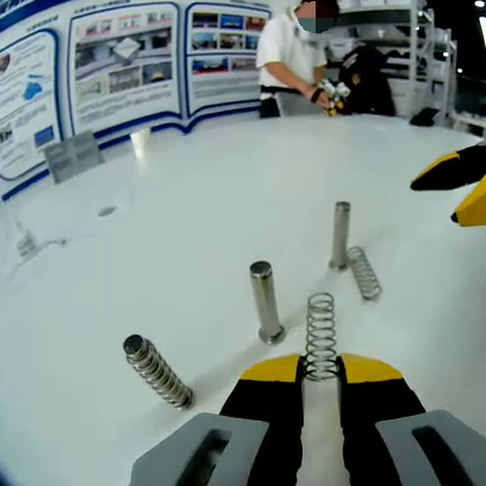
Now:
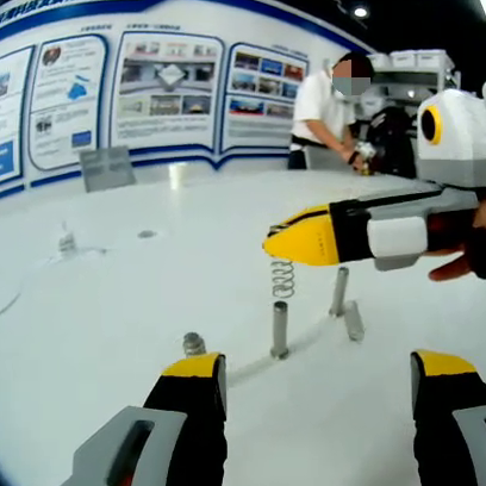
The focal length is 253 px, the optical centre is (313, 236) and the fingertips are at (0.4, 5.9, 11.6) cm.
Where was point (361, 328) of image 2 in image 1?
[375, 283]
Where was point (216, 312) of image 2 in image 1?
[195, 290]
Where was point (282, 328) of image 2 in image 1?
[269, 299]
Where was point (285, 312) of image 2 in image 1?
[269, 277]
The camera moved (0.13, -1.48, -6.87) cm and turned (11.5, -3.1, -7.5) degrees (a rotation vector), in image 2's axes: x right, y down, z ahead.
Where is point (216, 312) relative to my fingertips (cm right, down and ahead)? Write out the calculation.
Match in image 1: (195, 290)
Lens distortion: too large to triangulate
Depth by eye ~ 25.2 cm
Right of the camera ~ -10.6 cm
Down from the camera ~ 8.3 cm
From the fingertips = (right, down, depth) - fingertips = (-10.6, 8.3, 25.2) - (0.4, 5.9, 11.6) = (-11.0, 2.4, 13.6) cm
Is that point where the fingertips would close? no
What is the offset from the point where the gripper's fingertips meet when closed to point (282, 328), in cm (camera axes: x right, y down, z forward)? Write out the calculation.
Match in image 1: (269, 299)
Lens distortion: too large to triangulate
Depth by eye ~ 19.4 cm
Right of the camera ~ -2.5 cm
Down from the camera ~ 7.4 cm
From the fingertips = (right, down, depth) - fingertips = (-2.5, 7.4, 19.4) - (0.4, 5.9, 11.6) = (-2.9, 1.5, 7.8) cm
Is that point where the fingertips would close? no
